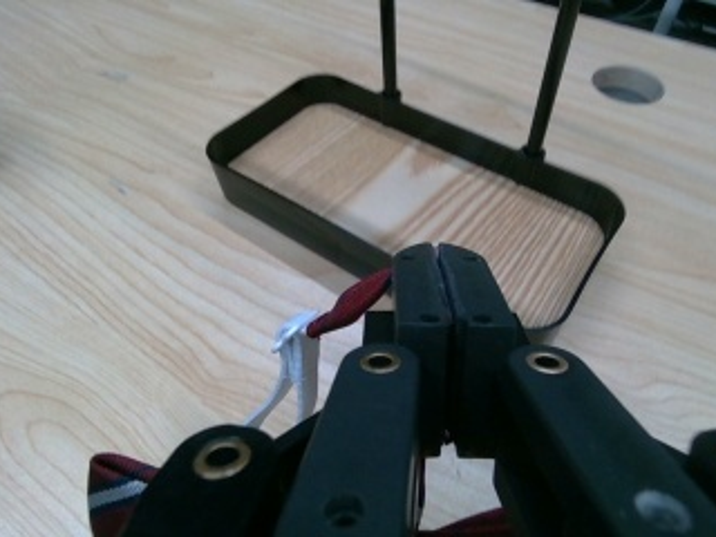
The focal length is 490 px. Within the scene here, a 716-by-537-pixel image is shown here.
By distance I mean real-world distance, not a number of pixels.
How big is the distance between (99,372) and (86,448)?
0.107ft

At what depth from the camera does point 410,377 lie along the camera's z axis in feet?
0.23

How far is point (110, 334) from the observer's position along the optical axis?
227 millimetres

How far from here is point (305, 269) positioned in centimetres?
24.3

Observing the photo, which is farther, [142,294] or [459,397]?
[142,294]

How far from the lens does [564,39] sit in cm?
18.9

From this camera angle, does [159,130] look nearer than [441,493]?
No

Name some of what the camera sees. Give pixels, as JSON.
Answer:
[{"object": "white clip", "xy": [296, 343]}, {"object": "thin red strap", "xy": [354, 305]}]

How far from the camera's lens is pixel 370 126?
0.29 metres

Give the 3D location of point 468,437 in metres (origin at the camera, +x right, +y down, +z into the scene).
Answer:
(0.019, 0.028, 0.081)

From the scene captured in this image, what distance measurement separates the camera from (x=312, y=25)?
0.40m

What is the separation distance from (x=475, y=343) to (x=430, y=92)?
11.34 inches

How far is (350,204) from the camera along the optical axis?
0.26 m

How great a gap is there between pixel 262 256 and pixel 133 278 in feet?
0.21

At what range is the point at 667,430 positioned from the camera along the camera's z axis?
0.18 meters

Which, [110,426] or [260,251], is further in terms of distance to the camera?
[260,251]

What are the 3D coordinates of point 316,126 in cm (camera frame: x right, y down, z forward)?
(-2.4, -8.6, 29.7)

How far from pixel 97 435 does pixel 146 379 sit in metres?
0.03
